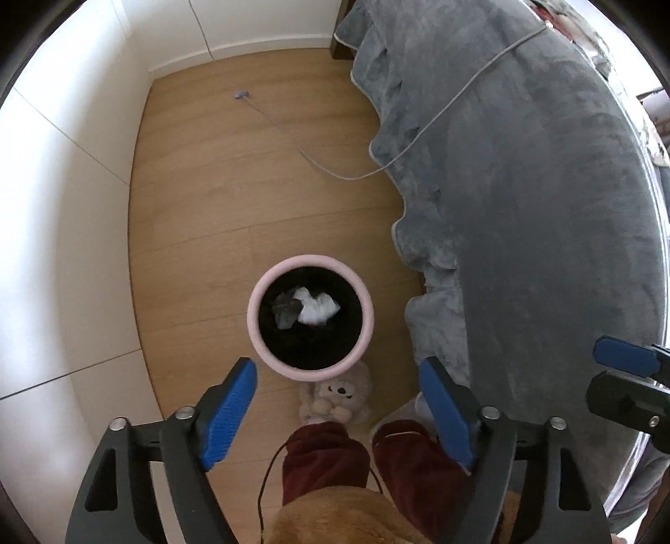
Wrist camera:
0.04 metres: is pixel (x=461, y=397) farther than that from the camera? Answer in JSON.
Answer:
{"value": true}
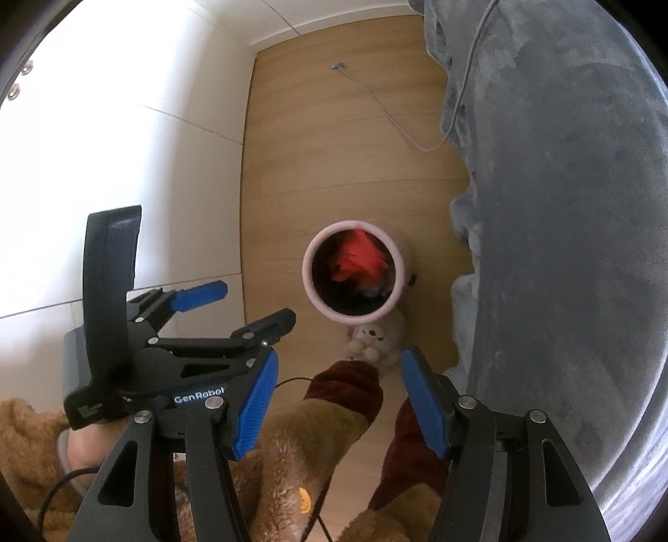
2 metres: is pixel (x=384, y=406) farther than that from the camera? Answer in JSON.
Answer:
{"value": false}
